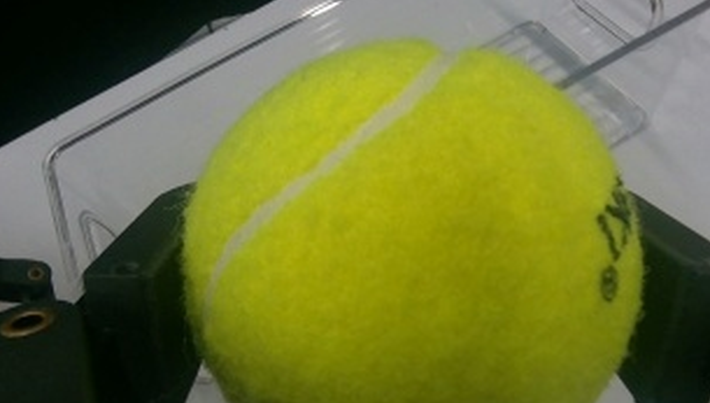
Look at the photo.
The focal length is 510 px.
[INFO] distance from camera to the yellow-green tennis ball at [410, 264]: 5.9cm
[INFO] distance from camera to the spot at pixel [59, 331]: 6.8cm
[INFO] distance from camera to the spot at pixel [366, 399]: 6.1cm
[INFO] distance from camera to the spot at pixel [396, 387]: 6.0cm
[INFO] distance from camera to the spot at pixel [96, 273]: 7.1cm
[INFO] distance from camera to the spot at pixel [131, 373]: 7.5cm
